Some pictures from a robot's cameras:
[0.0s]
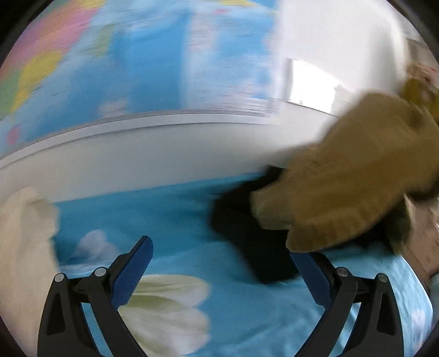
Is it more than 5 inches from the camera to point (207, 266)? yes
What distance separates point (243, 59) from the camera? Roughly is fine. 9 inches
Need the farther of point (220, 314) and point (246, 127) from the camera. point (246, 127)
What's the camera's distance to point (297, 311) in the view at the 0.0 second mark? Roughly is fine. 6 inches
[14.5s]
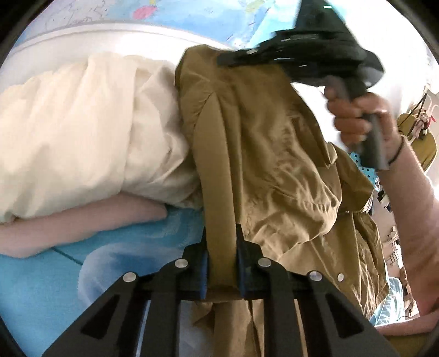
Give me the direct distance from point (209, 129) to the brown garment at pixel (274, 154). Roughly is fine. 3 inches
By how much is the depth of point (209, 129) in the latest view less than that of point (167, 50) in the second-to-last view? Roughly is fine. 3 inches
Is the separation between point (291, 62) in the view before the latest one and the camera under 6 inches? no
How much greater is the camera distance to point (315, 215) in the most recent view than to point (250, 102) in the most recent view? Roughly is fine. 1 inch
